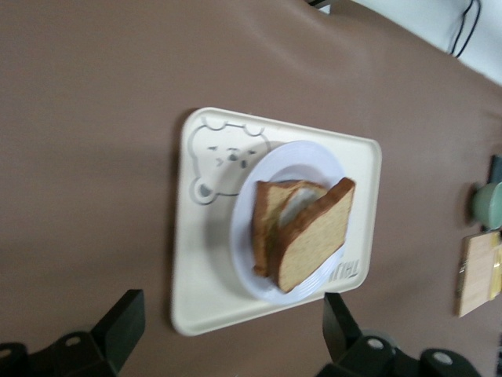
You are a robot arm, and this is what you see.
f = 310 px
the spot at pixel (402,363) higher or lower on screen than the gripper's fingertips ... lower
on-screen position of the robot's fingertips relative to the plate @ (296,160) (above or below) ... below
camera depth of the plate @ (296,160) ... 39.8 cm
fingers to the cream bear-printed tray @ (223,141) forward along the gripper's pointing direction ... 21.1 cm
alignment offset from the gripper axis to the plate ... right by 6.7 cm / up by 8.2 cm
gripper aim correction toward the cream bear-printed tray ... left by 2.6 cm / up by 10.4 cm
